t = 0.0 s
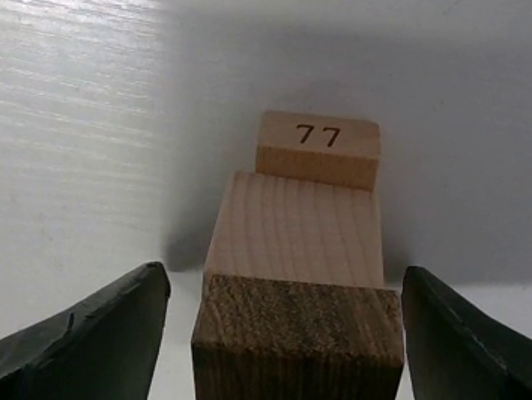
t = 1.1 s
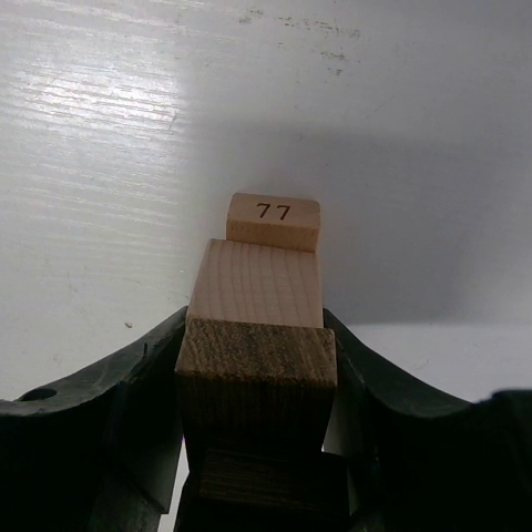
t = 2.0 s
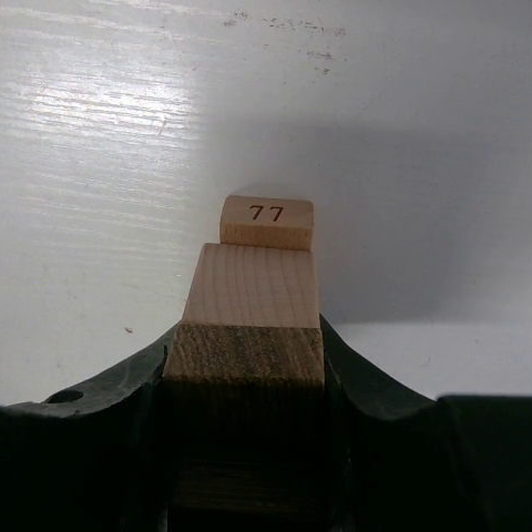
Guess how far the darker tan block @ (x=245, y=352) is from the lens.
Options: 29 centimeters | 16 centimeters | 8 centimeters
8 centimeters
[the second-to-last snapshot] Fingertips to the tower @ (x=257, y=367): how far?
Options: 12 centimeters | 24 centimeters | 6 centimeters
6 centimeters
